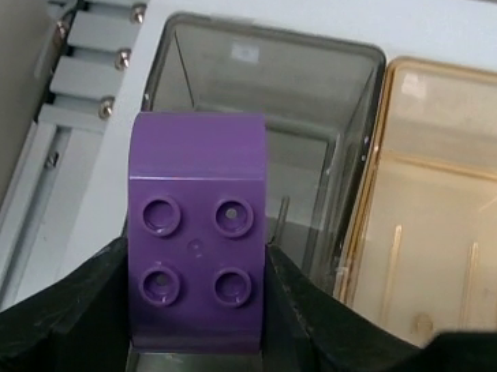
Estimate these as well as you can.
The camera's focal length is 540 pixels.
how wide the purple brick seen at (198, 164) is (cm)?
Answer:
3.2 centimetres.
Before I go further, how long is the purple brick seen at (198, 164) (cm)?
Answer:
5.9 centimetres.
